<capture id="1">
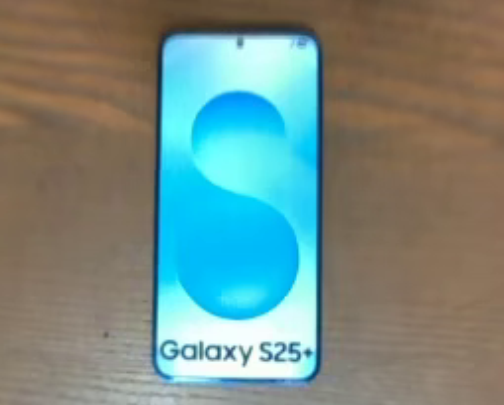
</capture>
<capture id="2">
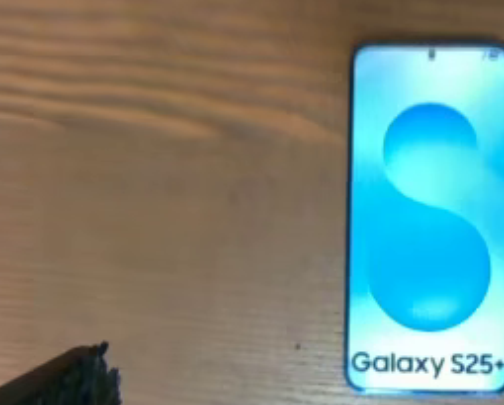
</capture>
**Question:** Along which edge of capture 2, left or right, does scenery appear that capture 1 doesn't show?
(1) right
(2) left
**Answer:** 2

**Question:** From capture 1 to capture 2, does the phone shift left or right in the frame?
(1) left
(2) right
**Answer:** 2

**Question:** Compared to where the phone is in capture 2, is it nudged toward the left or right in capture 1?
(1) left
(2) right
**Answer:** 1

